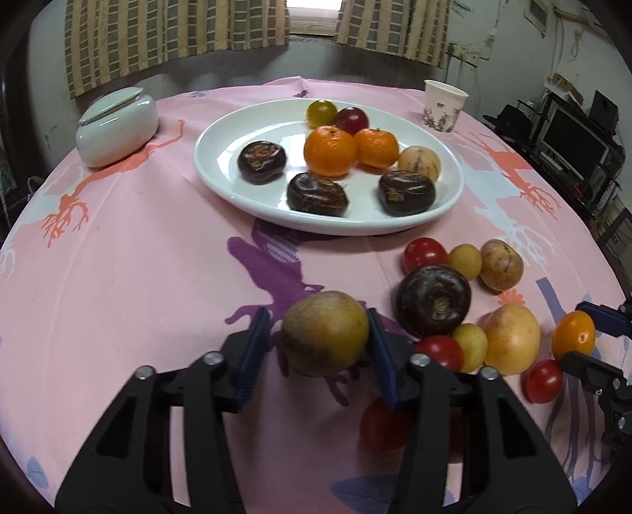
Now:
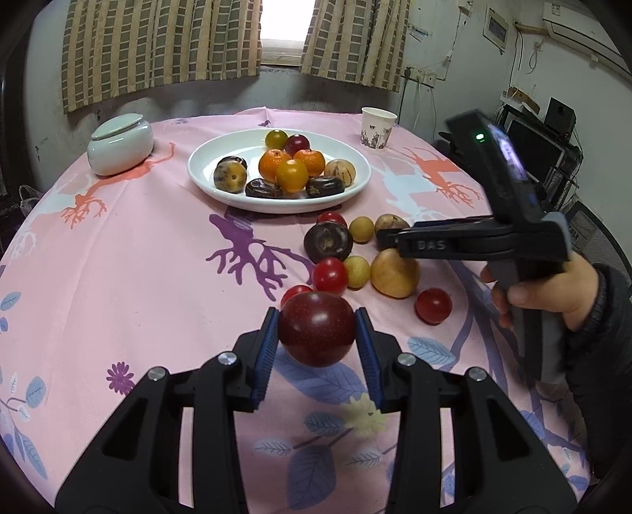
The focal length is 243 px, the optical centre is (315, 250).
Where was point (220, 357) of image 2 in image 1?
on the gripper
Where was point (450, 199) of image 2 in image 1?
[535, 208]
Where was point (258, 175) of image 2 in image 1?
[304, 165]
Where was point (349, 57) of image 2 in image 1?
[391, 27]
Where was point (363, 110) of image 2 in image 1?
[429, 83]
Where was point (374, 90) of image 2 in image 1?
[417, 65]
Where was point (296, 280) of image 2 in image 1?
hidden
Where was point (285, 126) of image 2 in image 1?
[329, 97]
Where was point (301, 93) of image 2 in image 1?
[336, 65]
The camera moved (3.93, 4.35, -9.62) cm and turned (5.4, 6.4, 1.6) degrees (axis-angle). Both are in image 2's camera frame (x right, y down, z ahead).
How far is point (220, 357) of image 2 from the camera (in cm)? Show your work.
In image 1: it moves with the camera, so can't triangulate
Depth by eye ≈ 7.5 cm
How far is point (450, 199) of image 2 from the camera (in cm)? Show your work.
In image 1: (535, 208)
Lens distortion: too large to triangulate
Depth by eye ≈ 34.9 cm
